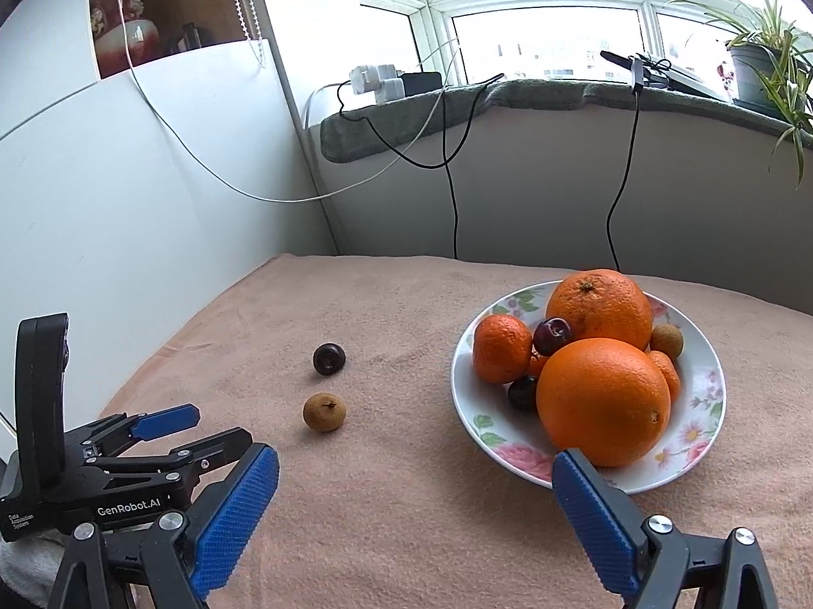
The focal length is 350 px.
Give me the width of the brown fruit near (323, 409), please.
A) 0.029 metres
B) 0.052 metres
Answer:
A)
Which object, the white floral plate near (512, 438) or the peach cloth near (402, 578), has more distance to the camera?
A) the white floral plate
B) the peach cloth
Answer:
A)
